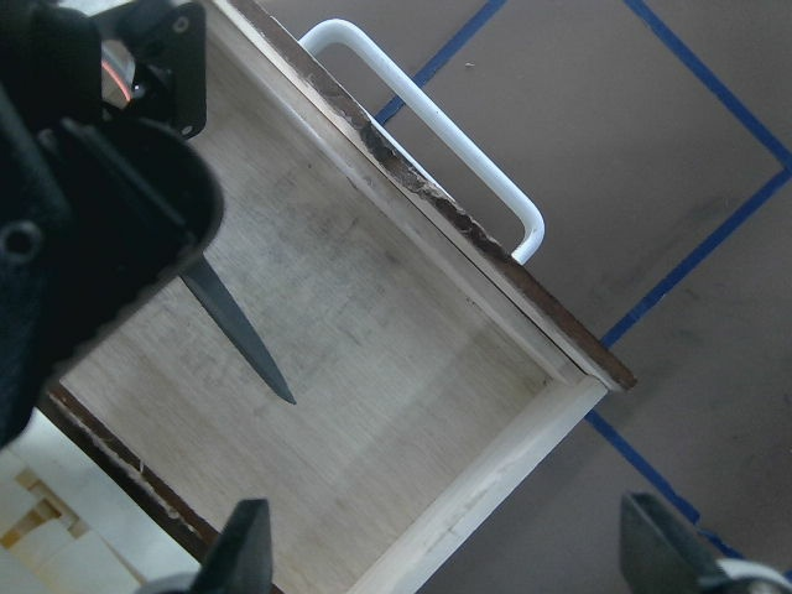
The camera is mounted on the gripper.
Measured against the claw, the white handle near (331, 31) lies left.
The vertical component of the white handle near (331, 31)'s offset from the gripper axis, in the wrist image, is 18.1 centimetres up.
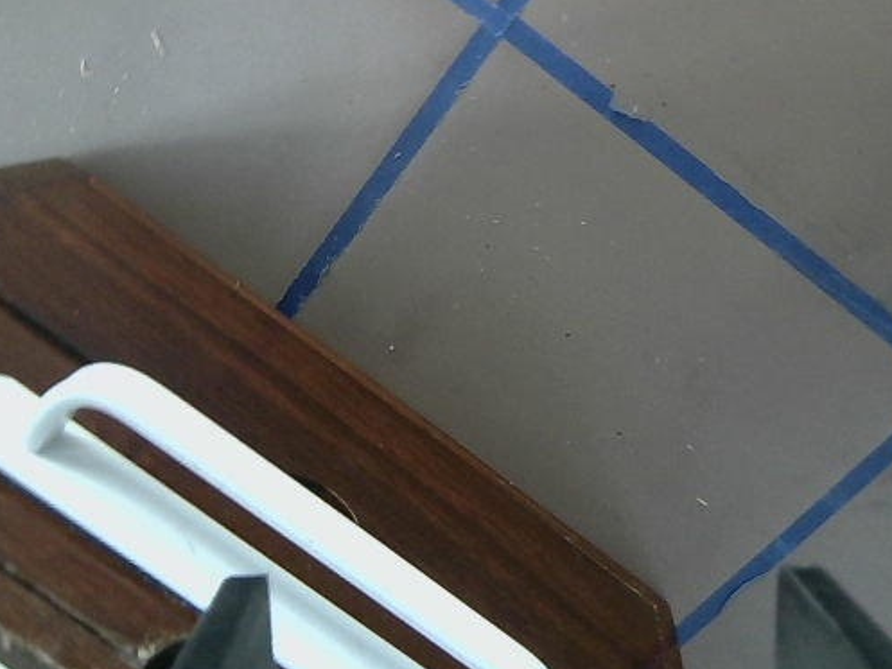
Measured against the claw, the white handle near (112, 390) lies left.
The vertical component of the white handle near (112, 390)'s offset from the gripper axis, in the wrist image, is 2.7 centimetres up.
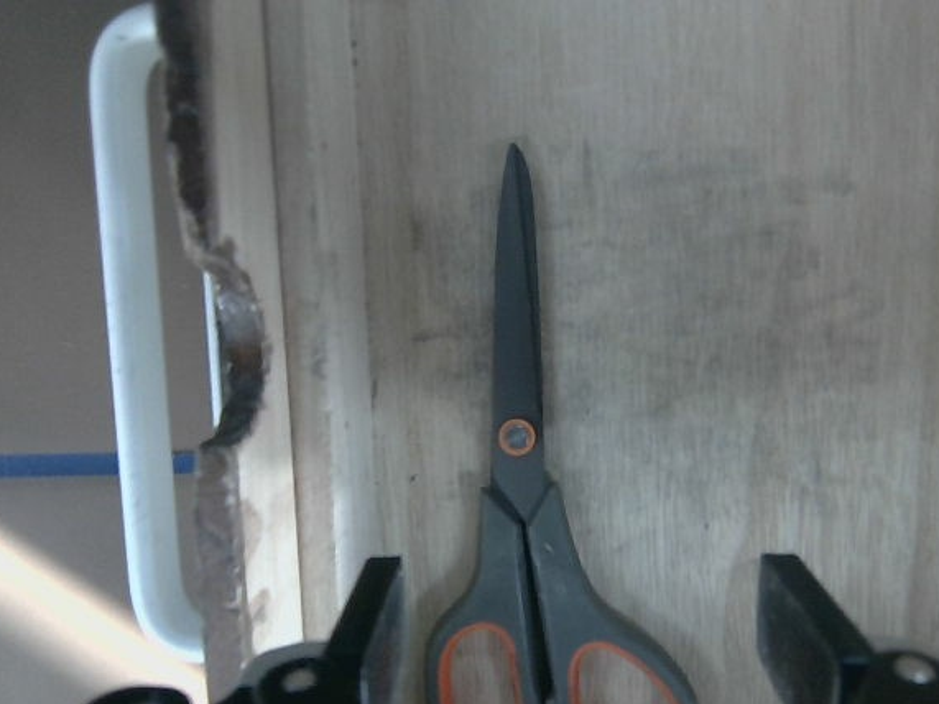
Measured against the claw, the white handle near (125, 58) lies left.
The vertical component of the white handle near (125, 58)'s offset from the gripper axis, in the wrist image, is 11.1 centimetres up.
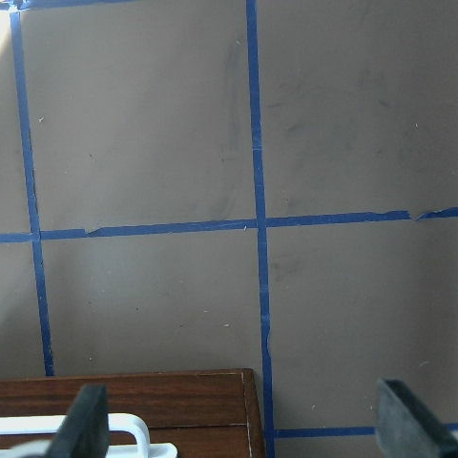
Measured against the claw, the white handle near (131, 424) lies left.
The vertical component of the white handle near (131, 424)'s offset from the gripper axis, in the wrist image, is 10.0 centimetres down.
